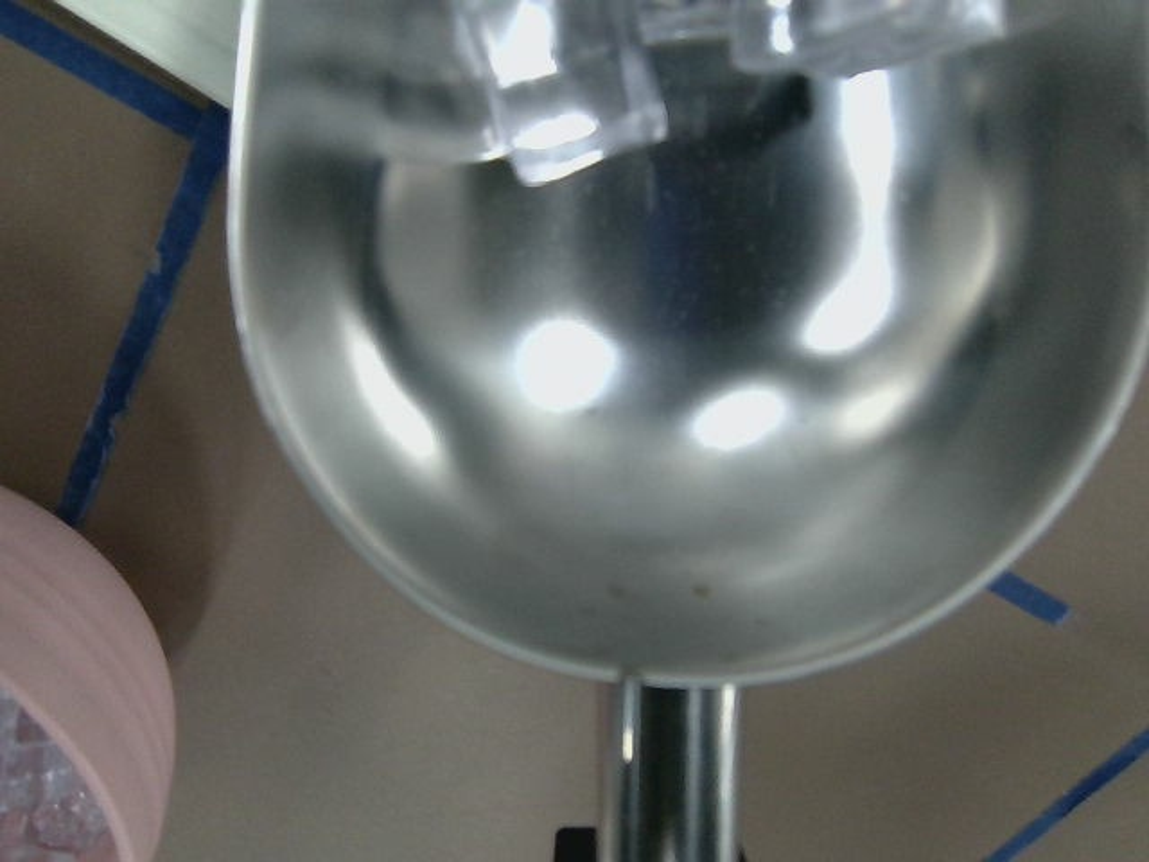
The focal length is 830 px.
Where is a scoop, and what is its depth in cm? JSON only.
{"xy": [611, 451], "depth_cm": 11.8}
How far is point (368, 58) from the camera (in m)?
0.11
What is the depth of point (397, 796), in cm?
34.7
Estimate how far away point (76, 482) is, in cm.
28.4
